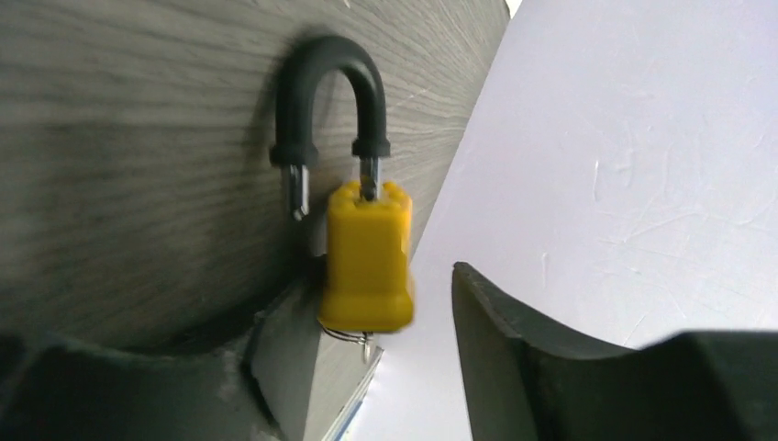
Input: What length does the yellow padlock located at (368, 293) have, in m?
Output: 0.039m
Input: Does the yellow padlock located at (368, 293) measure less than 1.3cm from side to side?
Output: No
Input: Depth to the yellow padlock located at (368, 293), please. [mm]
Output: 118mm
